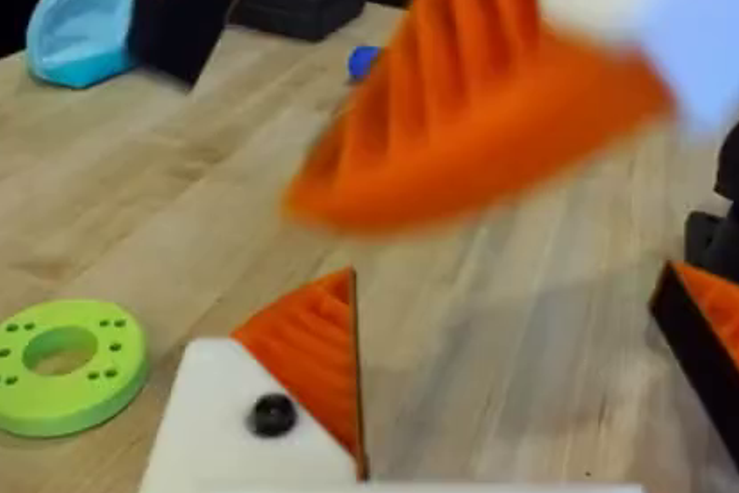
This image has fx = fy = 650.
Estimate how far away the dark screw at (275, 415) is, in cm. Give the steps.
Real span ≈ 1.1 cm
Endpoints: (250, 415), (296, 415)
Span in the image = 296 - 250 = 46 px
Distance from the camera = focal length · real span / span in the image = 650 · 1.1 / 46 = 15.5 cm
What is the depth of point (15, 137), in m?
0.566
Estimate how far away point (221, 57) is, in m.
0.745
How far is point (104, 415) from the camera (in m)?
0.334
